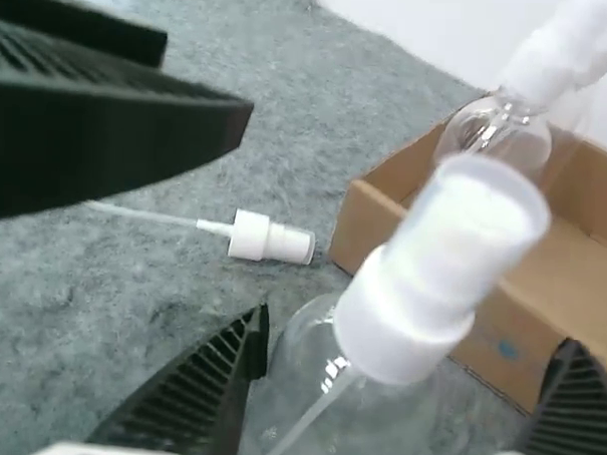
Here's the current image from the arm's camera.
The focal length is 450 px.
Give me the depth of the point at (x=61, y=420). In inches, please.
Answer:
Close to 6.5 in.
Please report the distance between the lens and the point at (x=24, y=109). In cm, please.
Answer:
I'd say 5.3 cm.
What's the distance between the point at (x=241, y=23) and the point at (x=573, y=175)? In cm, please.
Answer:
32.3 cm or so.
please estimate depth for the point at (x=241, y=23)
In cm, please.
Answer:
That's 43.9 cm.
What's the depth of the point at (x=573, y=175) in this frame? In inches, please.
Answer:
About 11.1 in from the camera.
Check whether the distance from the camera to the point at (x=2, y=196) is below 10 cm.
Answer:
yes
